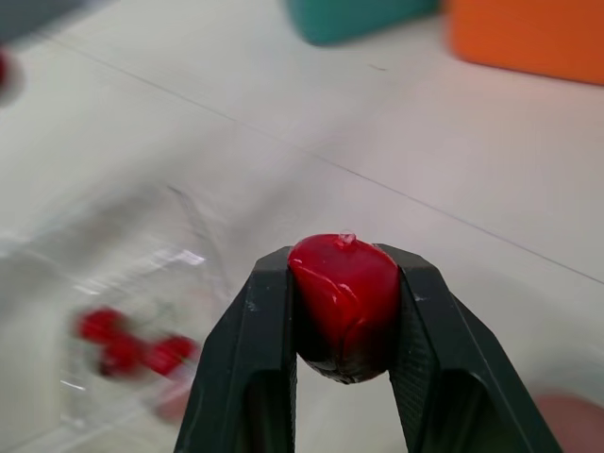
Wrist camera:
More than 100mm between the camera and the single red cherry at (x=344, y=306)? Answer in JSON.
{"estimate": false}
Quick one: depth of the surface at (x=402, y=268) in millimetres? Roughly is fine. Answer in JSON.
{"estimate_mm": 75}
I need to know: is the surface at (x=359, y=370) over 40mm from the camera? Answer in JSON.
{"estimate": true}
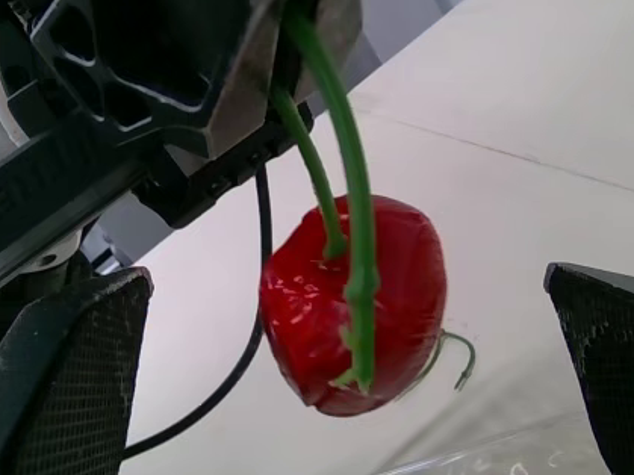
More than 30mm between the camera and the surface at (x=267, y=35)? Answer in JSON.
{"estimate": true}
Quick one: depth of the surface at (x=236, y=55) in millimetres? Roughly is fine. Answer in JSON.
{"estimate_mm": 66}
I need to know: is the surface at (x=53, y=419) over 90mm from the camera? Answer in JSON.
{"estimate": false}
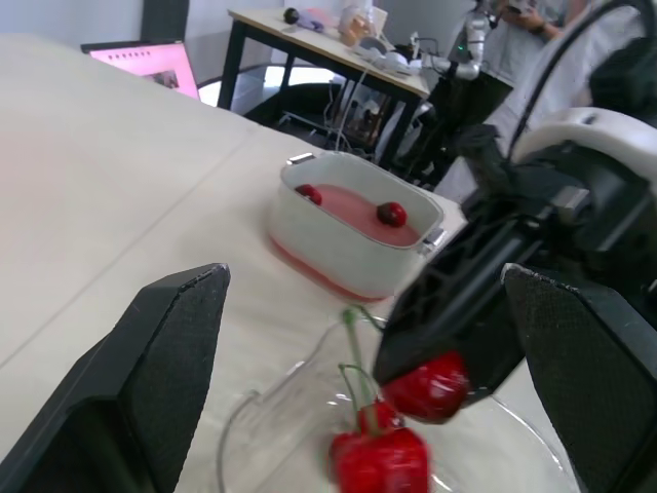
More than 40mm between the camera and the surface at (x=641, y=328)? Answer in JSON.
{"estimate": true}
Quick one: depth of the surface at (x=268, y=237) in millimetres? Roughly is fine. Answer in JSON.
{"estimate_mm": 414}
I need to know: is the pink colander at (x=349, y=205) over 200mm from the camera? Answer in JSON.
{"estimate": true}
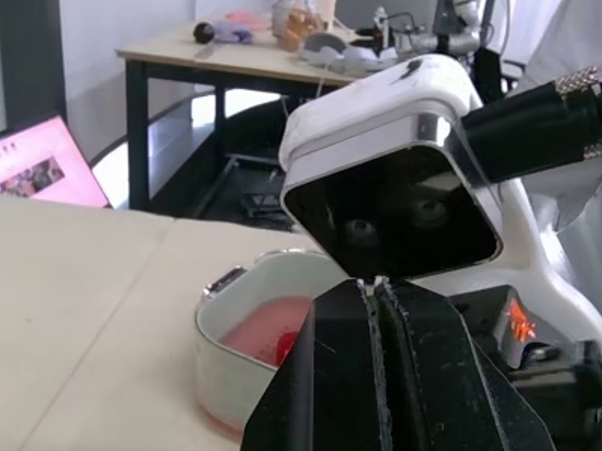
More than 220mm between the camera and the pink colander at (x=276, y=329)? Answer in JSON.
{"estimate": true}
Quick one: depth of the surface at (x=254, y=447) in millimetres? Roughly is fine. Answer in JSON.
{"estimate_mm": 62}
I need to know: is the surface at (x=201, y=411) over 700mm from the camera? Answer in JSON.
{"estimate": false}
